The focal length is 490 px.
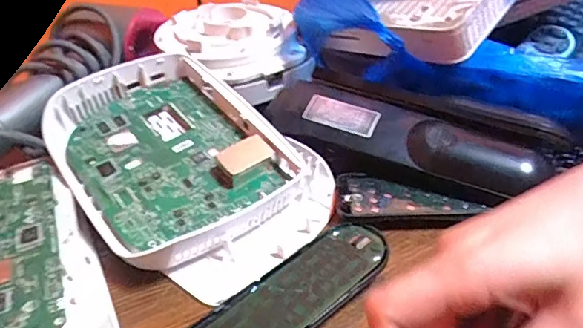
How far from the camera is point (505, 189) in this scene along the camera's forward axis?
32.7 cm

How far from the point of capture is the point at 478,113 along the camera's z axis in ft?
1.148

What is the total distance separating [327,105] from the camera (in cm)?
37.3

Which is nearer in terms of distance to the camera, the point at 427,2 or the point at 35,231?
the point at 35,231

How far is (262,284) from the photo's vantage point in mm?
288

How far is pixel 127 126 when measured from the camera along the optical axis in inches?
15.02

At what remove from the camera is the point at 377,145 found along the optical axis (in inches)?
13.80

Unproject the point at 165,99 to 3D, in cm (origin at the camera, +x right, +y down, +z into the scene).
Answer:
(-10.4, -5.4, 40.7)

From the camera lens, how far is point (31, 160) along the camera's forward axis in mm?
363

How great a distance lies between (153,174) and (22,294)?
0.116 m

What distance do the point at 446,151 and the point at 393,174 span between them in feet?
0.130

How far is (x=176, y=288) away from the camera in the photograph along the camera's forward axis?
30.4 cm

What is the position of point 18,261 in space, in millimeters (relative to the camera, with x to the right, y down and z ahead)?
(-156, 56, 282)

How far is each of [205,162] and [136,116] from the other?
0.254 ft

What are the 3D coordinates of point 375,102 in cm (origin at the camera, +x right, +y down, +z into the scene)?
(6.4, -4.6, 37.2)

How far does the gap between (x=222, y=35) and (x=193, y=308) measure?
26.7cm

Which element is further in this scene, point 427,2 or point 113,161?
point 427,2

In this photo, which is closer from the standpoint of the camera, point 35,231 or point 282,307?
point 282,307

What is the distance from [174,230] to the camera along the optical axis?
32.0 centimetres

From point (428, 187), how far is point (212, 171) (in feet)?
0.501

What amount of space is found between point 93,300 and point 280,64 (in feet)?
0.821

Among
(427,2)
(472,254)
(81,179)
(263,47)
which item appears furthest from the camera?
(263,47)

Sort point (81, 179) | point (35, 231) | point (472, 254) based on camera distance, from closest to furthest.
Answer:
point (472, 254) < point (35, 231) < point (81, 179)
